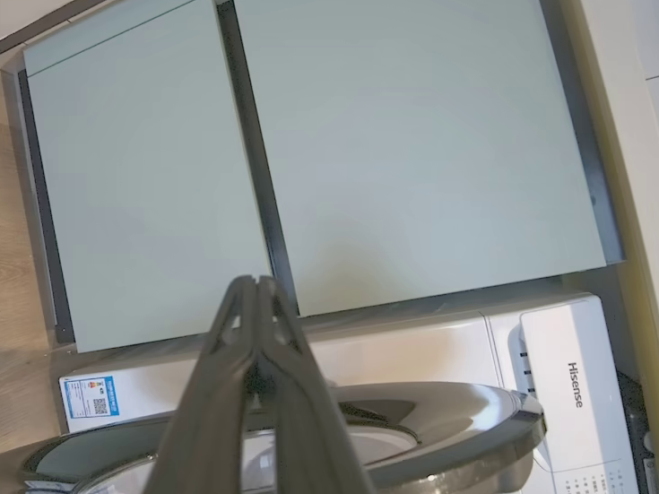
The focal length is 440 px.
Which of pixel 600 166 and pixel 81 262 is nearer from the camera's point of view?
pixel 600 166

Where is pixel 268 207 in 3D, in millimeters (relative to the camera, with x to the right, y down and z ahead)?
(-86, -54, 608)

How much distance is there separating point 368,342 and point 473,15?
0.438m

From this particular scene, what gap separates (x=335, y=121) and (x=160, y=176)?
10.88 inches

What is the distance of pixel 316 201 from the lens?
1.954 feet

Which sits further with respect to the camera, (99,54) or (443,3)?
(99,54)

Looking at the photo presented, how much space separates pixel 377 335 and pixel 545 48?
15.90 inches

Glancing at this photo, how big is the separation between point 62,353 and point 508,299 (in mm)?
740

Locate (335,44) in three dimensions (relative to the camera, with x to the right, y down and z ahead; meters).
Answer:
(0.009, -0.275, 0.589)

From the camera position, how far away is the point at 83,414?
26.97 inches

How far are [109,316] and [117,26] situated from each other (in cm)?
47.8

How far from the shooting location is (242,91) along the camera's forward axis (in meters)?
0.613

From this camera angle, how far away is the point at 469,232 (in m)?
0.569

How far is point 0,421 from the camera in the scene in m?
0.599

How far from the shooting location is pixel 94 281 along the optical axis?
669 millimetres

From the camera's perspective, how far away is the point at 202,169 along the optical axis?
0.622 m

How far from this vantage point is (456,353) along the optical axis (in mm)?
576

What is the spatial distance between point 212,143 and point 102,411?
47.1 cm

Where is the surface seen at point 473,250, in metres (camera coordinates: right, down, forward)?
(0.174, 0.004, 0.569)

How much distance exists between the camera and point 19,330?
66.8 centimetres

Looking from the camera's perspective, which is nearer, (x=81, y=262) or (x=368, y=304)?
(x=368, y=304)
